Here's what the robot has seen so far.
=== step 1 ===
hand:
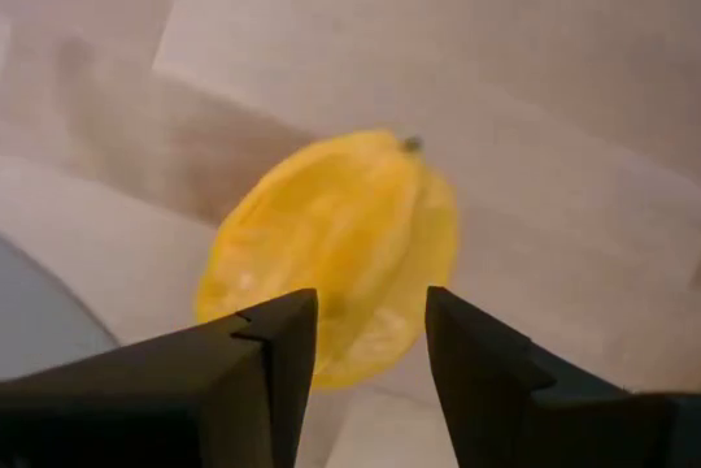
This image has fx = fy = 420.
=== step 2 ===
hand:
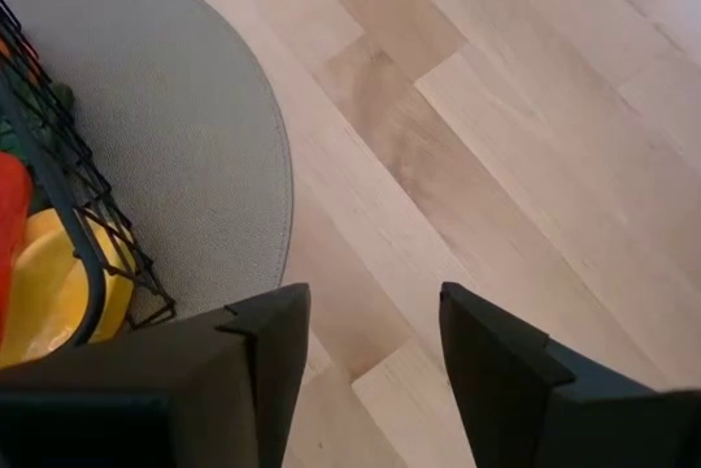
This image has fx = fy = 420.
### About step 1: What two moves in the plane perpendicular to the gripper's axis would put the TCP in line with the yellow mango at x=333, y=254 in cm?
1.0 centimetres left; 0.6 centimetres up

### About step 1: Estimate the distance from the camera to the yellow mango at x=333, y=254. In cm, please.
approximately 12.5 centimetres

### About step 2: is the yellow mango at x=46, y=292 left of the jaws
yes

